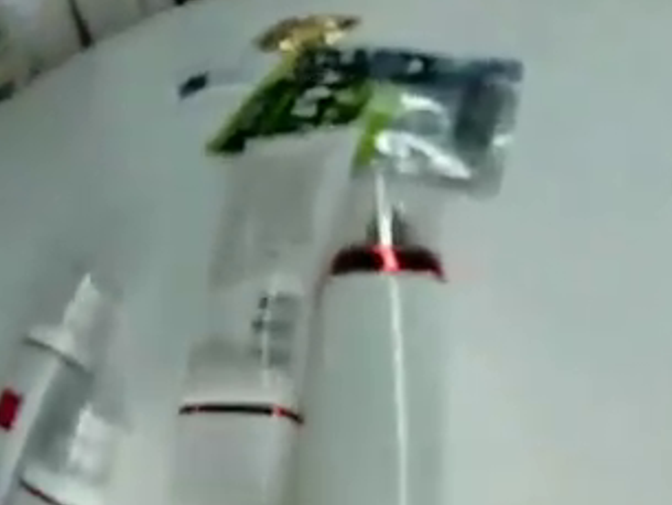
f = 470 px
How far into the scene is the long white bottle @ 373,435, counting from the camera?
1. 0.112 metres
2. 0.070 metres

1

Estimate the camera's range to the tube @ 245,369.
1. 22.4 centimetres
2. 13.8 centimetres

2

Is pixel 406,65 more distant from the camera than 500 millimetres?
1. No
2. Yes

1

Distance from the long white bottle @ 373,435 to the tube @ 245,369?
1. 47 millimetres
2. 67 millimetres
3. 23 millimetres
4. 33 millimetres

1

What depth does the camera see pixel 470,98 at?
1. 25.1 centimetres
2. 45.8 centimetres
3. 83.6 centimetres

1

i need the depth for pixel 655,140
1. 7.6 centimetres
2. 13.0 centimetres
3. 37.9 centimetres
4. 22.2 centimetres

4

